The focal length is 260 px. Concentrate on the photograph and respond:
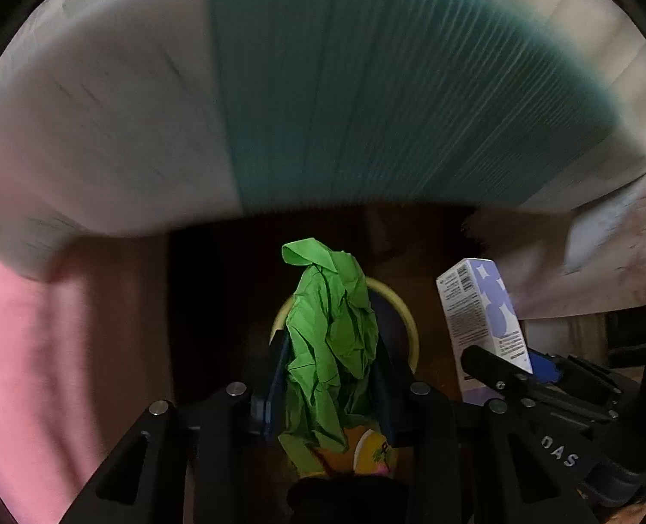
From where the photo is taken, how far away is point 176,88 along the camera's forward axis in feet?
0.227

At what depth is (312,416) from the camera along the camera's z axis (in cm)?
8.8

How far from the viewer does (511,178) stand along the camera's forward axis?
5.55 inches

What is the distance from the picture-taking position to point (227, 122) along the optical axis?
0.090 m

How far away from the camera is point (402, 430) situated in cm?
6.0

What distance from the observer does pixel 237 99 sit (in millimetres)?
81

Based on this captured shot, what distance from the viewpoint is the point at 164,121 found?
8.1cm

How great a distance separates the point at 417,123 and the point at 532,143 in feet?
0.268

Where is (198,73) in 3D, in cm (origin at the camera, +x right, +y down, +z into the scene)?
(-4.3, -6.6, 6.7)

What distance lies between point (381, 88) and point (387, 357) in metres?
0.104

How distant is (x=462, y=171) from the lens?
0.135 metres

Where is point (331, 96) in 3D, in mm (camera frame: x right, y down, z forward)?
(3, -64, 87)

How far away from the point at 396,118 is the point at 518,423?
0.398 feet

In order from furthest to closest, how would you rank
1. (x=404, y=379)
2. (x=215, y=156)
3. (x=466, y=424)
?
(x=215, y=156)
(x=404, y=379)
(x=466, y=424)

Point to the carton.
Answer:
(480,307)

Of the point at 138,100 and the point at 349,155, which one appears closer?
the point at 138,100

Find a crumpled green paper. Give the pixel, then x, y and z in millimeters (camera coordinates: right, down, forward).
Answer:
(329,307), at (3, 17, 96)

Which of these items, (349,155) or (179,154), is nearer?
(179,154)

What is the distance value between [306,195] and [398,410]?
4.62 inches
